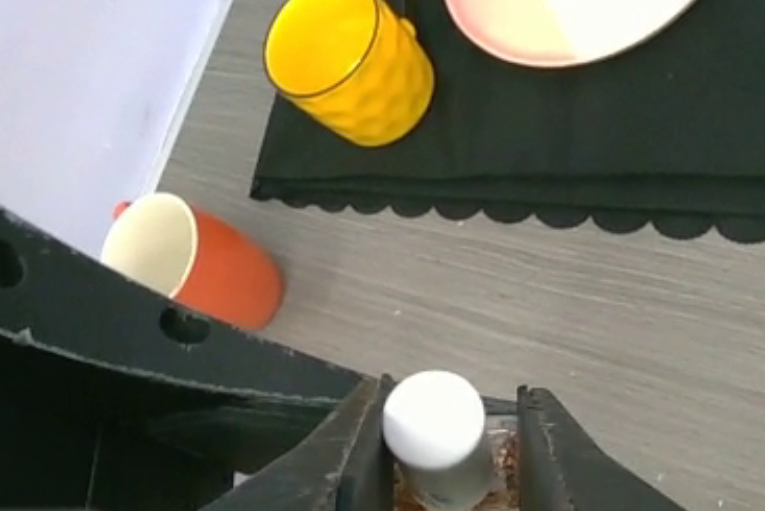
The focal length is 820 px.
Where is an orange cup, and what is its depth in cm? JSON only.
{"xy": [199, 261], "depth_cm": 50.0}
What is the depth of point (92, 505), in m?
0.151
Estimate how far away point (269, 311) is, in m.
0.582
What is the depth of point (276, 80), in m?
0.519
